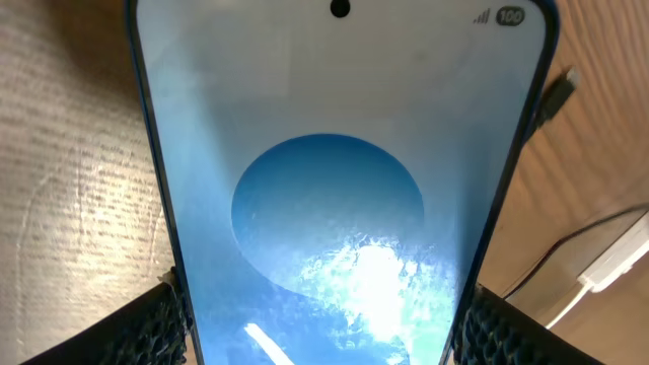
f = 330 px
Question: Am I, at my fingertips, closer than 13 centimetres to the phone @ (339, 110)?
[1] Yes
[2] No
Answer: 1

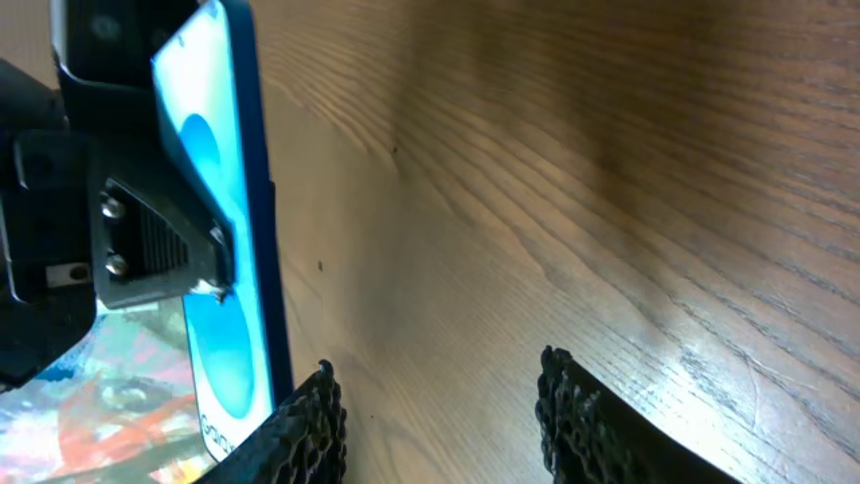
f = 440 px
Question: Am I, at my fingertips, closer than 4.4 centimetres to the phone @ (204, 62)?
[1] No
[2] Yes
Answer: 1

